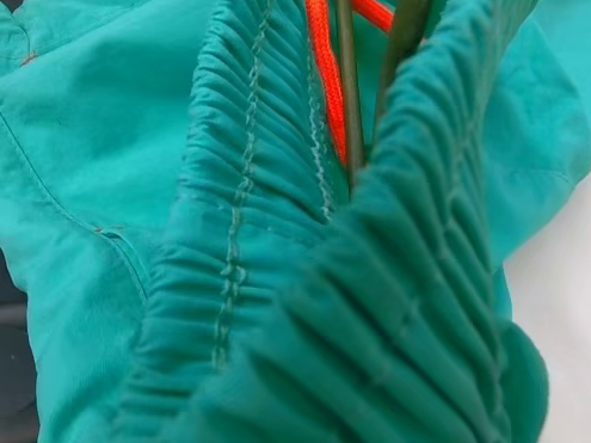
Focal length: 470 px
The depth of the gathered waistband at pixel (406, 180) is 7 centimetres.
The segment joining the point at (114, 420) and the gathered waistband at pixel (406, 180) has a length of 7 centimetres.
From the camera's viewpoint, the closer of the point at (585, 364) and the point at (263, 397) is the point at (263, 397).
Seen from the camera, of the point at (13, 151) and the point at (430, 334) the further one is the point at (13, 151).
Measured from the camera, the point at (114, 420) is 8 centimetres away.
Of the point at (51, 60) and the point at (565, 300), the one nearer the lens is the point at (51, 60).
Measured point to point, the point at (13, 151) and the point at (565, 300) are 19 centimetres apart.
